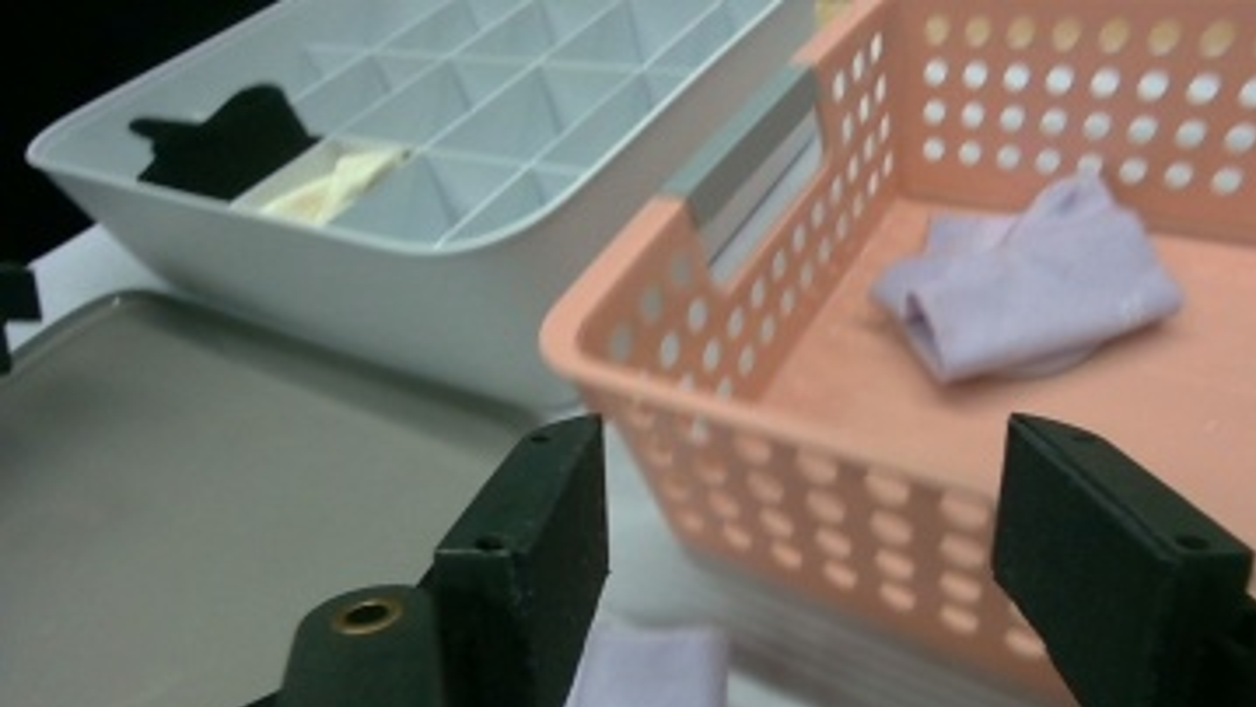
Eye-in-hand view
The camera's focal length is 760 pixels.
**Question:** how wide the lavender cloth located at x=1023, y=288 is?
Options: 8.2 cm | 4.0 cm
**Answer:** 8.2 cm

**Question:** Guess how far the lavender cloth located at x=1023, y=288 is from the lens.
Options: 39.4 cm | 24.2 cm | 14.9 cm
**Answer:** 24.2 cm

